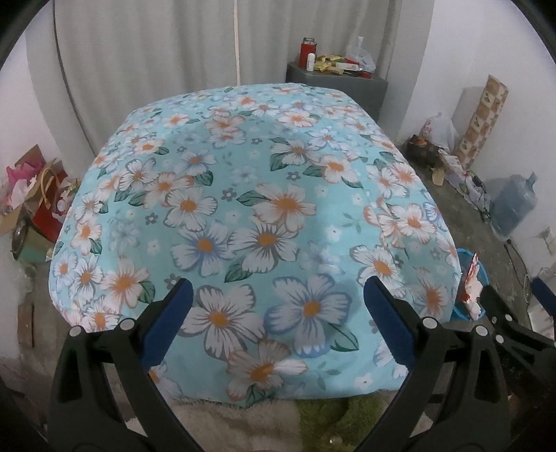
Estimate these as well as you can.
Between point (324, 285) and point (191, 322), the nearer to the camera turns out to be point (191, 322).
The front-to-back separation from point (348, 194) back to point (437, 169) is 0.80 meters.
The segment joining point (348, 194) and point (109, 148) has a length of 0.48 meters.
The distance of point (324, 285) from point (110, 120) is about 1.50 meters.
